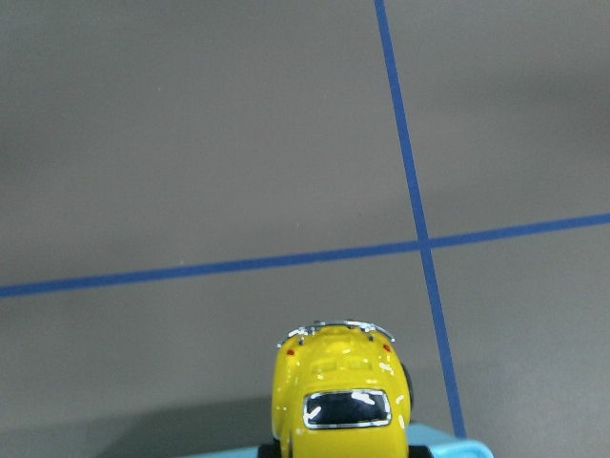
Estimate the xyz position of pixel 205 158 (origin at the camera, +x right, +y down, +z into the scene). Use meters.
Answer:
(-0.096, -0.066, 0.422)

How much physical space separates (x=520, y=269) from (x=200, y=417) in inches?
12.56

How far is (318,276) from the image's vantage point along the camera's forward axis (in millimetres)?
404

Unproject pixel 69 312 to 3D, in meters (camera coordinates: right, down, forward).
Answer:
(-0.208, 0.075, 0.387)

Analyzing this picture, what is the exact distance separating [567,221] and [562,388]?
0.155 meters

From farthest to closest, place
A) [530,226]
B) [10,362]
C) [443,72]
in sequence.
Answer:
[443,72]
[530,226]
[10,362]

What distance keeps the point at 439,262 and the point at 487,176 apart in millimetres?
100

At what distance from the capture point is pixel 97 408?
37.2 cm

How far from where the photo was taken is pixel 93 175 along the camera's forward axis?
0.414 metres

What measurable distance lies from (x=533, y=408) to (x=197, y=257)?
0.330 meters

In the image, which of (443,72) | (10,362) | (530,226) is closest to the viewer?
(10,362)

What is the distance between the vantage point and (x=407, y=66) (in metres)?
0.454

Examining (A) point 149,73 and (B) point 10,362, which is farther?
(A) point 149,73

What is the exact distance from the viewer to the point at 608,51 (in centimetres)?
46.8

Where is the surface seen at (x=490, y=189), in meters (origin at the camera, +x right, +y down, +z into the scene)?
(0.181, -0.037, 0.429)

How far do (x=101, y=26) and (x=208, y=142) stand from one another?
0.168 metres

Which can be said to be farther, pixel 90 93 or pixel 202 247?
pixel 90 93

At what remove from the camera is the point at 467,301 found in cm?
40.6

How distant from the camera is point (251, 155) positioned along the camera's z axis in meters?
0.425

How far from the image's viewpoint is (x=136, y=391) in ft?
1.235

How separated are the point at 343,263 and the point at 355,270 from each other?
0.013m

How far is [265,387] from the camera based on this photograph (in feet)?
1.249

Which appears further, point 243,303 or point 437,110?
point 437,110
